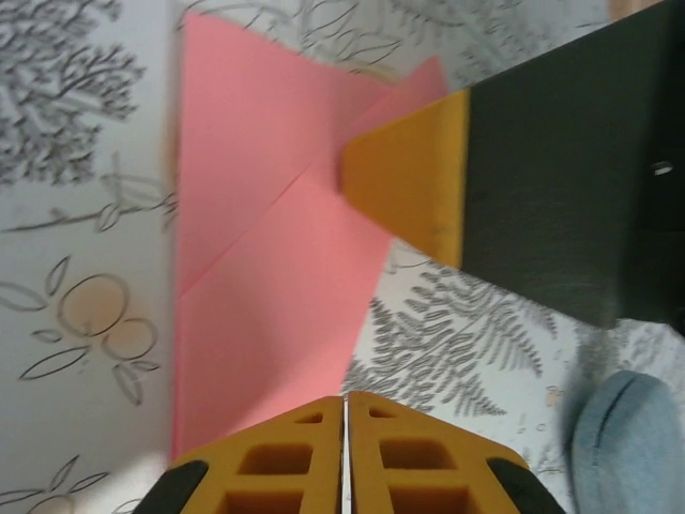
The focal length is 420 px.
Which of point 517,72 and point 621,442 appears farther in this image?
point 621,442

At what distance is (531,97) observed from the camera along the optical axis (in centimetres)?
7.5

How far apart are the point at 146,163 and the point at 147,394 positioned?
1.93 inches

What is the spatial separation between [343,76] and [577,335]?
17.8 centimetres

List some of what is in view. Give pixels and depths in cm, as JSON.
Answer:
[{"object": "paper", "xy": [268, 245], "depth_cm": 10.4}, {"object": "pouch", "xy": [626, 439], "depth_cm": 18.9}]

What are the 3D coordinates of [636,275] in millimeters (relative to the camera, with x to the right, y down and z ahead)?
(60, 4, 83)

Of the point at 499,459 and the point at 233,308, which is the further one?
the point at 233,308

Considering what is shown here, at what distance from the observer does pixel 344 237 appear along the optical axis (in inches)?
4.61

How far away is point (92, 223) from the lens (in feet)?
0.266

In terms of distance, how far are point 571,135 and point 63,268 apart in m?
0.097

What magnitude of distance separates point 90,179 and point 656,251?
4.35 inches

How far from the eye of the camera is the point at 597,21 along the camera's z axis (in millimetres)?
190

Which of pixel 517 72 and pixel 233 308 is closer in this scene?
pixel 517 72

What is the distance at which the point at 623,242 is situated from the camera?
77mm

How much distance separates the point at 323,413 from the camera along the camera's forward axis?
3.17 inches

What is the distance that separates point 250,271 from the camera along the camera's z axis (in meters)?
0.102

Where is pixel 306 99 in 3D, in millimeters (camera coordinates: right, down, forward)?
(-8, -40, 106)

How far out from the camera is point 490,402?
0.170 m
